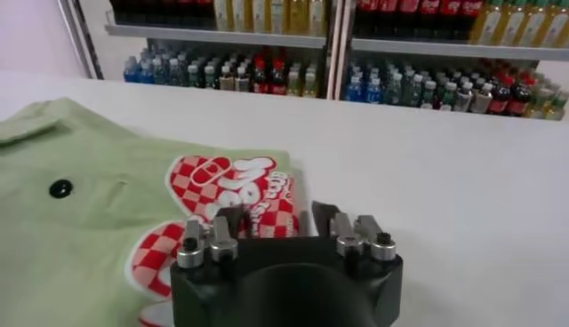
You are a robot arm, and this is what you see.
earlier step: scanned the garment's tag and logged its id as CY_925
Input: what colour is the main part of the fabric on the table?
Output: it's light green.
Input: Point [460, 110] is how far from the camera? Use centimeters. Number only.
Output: 118.9
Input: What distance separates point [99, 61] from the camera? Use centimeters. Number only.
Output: 121.2
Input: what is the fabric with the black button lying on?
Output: on the white table
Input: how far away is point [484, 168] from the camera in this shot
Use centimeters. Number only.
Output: 28.8
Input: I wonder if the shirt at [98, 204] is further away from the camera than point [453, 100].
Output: no
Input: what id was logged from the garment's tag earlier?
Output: the logged id was CY_925.
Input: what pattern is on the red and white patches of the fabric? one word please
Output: checkered
